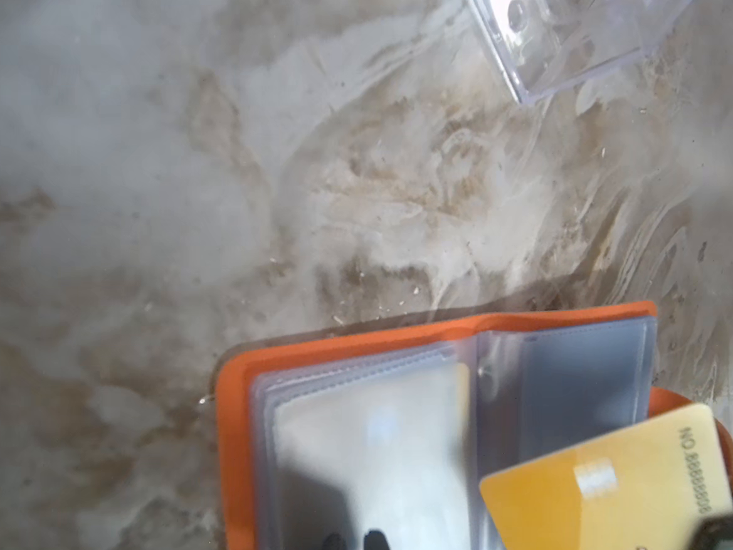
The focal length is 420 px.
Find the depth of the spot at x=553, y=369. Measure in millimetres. 126 mm
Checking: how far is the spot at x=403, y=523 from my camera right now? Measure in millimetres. 102 mm
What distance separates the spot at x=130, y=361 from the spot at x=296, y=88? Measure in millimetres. 60 mm
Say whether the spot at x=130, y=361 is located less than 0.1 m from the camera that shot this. Yes
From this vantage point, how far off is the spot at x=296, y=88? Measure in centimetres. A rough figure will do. 9 cm
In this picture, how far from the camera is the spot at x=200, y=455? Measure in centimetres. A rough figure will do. 8 cm
